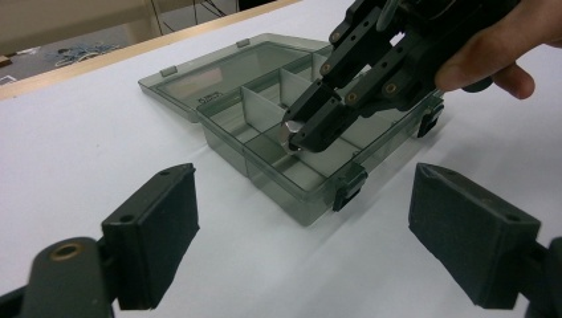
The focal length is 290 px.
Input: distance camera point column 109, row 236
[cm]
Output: Its depth is about 6.6 centimetres.
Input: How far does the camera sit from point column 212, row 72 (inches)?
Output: It's about 14.3 inches away.
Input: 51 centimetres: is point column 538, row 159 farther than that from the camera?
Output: No.
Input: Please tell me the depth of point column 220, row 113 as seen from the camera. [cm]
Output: Somewhere near 26.0 centimetres.
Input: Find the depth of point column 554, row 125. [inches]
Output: I'd say 10.9 inches.
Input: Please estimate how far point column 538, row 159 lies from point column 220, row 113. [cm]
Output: Around 28.0 centimetres.
